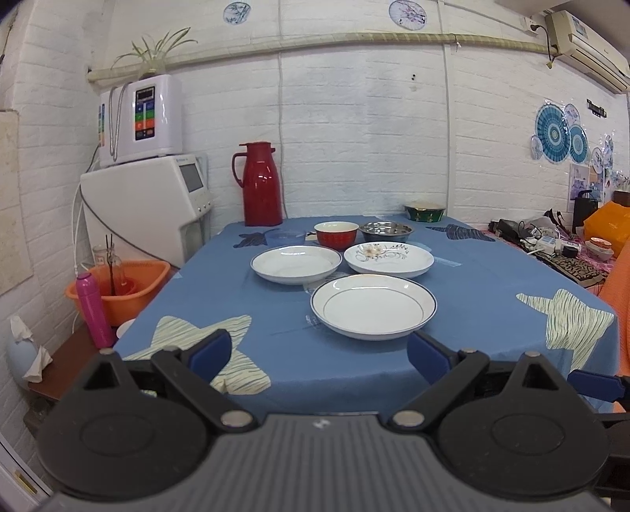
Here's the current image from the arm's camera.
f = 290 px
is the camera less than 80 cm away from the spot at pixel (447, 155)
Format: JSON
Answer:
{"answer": false}
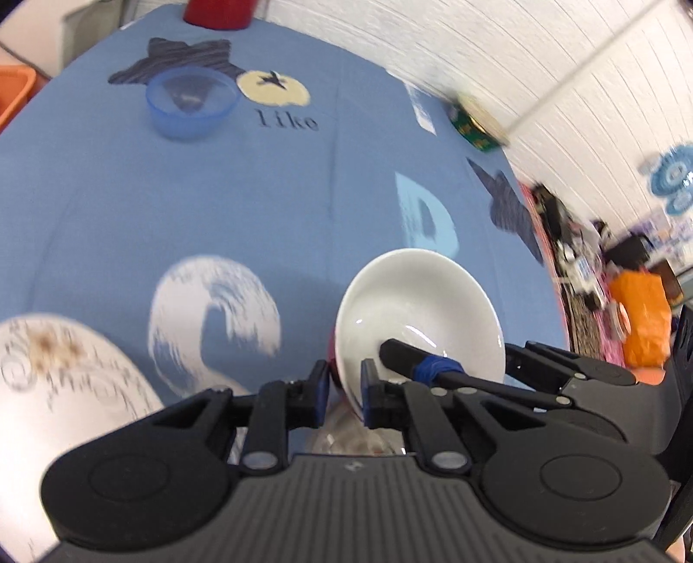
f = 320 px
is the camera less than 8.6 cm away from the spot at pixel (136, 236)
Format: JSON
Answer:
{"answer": false}
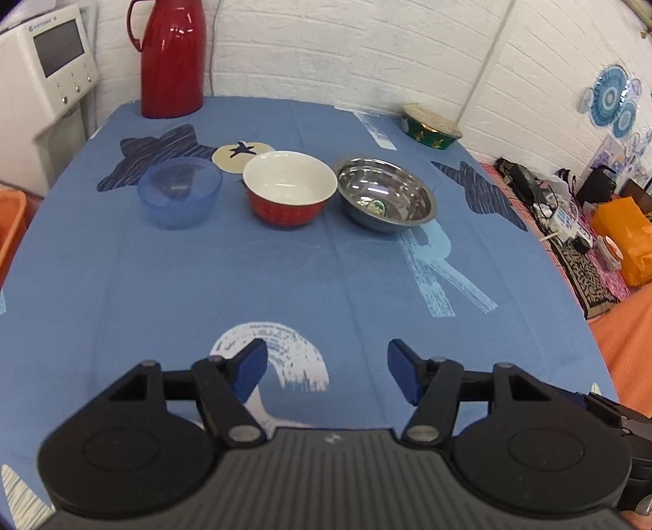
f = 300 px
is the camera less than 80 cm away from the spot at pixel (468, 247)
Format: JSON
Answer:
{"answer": true}
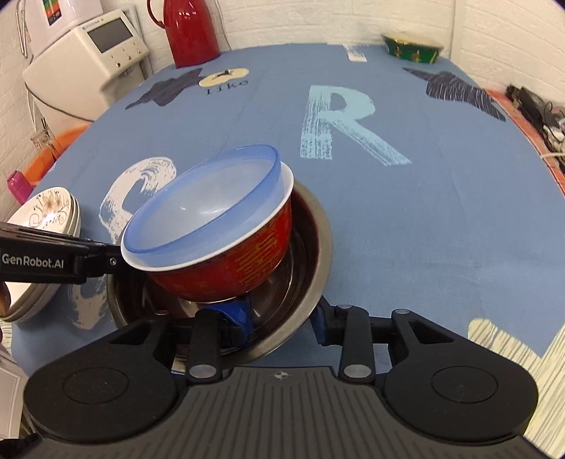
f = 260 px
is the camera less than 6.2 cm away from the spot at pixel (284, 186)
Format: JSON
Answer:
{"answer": false}
